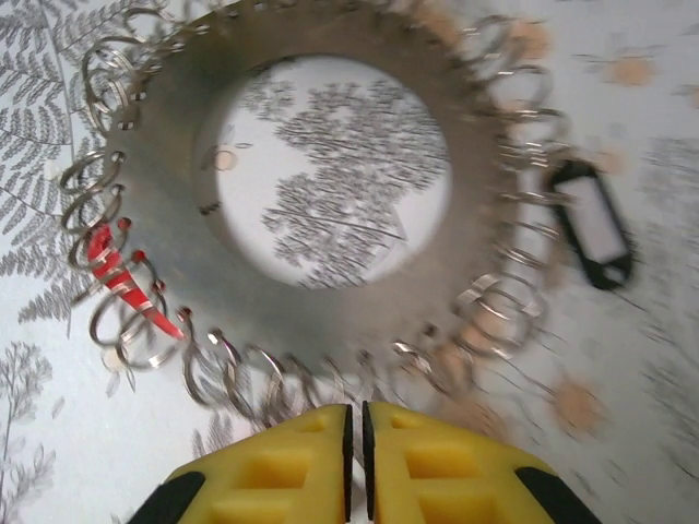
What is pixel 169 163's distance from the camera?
0.480 ft

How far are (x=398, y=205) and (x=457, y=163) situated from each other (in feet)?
0.090

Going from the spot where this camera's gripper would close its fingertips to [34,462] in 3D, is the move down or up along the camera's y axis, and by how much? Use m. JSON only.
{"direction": "down", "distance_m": 0.024}

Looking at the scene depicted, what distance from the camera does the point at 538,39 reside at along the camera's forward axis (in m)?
0.168

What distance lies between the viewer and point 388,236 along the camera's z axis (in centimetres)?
14.7

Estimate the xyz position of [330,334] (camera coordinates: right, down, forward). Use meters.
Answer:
(-0.007, 0.023, 0.137)

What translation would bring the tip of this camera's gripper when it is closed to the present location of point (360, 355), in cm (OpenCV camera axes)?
(0.1, -0.6, 4.3)

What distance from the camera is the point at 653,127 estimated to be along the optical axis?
6.44 inches

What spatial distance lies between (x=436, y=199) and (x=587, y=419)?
89mm

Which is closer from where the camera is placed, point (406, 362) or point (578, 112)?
point (406, 362)

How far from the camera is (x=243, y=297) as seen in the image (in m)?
0.137

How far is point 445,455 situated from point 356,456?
0.068m

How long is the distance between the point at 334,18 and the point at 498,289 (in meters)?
0.118

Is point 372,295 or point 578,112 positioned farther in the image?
point 578,112

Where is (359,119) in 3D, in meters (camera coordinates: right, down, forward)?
(0.003, -0.052, 0.155)

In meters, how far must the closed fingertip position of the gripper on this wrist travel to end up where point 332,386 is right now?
0.043

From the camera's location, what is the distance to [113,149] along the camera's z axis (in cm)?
14.6

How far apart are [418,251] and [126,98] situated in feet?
0.383

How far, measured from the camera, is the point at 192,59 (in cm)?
15.4

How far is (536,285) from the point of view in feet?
0.484

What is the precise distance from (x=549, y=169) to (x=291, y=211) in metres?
0.096

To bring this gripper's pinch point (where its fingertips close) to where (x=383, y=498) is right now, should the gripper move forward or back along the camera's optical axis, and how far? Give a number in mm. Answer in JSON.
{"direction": "back", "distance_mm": 33}

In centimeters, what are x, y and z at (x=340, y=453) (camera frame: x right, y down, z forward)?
(-0.2, 3.2, 7.1)

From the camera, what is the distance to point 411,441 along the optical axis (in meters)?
0.073

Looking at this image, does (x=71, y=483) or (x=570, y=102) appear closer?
(x=71, y=483)
